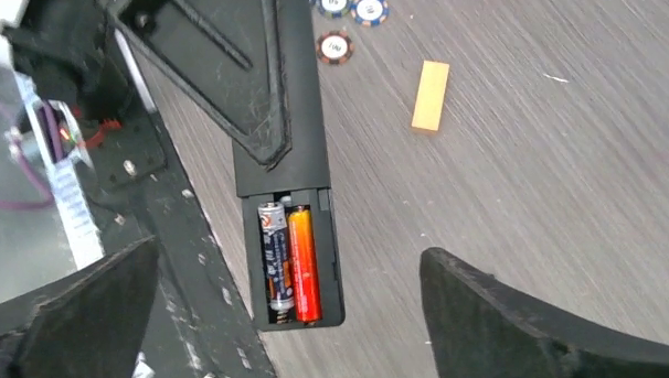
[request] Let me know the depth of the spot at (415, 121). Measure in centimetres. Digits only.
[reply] 46.9
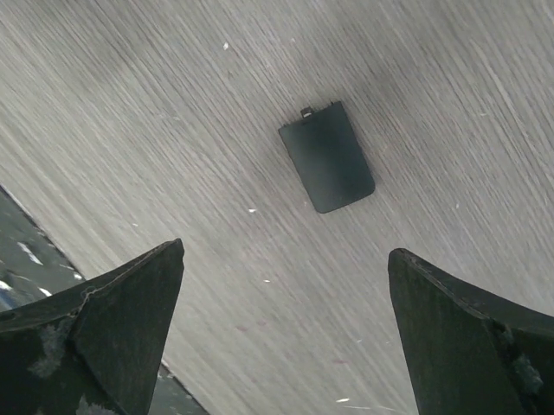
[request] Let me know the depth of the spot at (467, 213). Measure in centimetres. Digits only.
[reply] 21.8
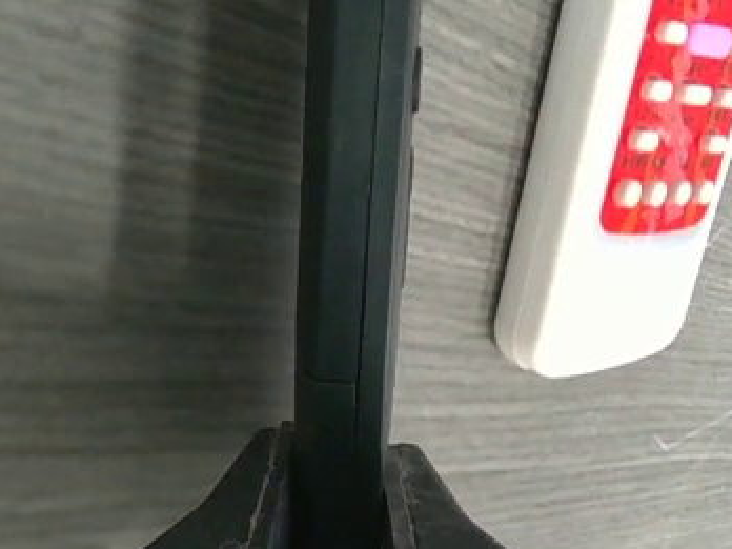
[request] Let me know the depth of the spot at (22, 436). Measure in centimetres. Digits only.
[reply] 12.4
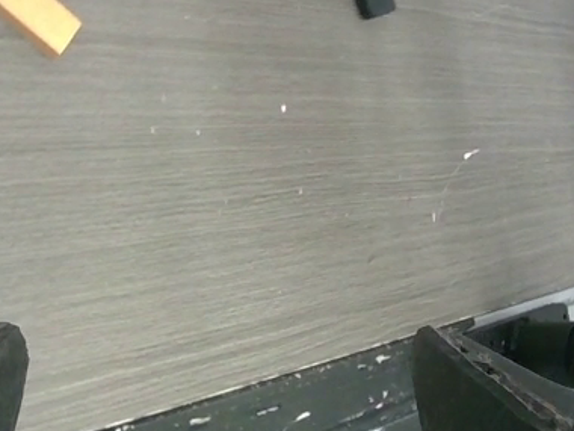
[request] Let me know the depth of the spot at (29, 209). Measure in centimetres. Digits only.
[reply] 35.3
